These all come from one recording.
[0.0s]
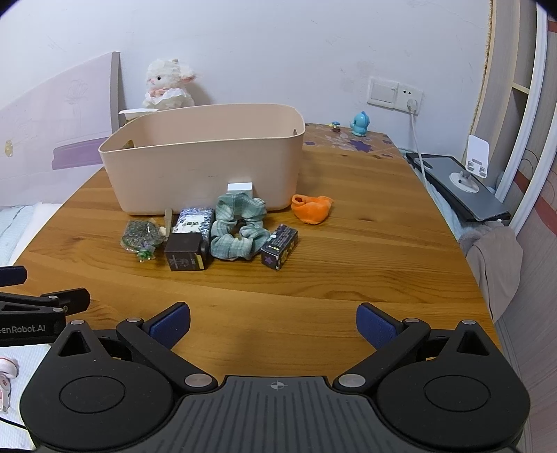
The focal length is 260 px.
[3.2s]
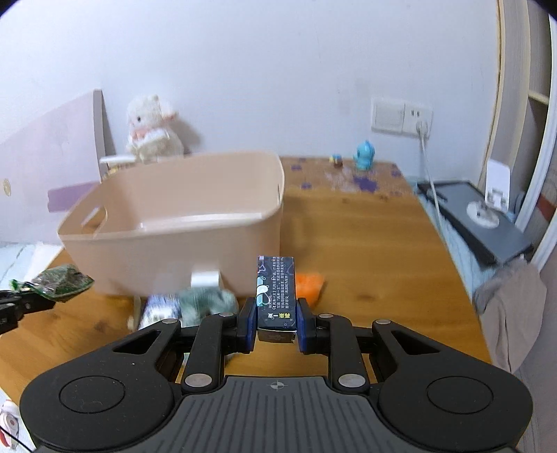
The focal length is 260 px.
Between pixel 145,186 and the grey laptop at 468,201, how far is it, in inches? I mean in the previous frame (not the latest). 28.0
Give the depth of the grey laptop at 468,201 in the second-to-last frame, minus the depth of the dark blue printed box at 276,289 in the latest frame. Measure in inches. 16.0
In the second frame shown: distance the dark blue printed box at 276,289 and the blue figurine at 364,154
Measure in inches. 22.2
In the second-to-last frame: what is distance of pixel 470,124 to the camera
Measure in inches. 25.2
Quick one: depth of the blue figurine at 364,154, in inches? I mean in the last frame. 23.2
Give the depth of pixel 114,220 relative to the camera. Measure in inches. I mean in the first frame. 14.4
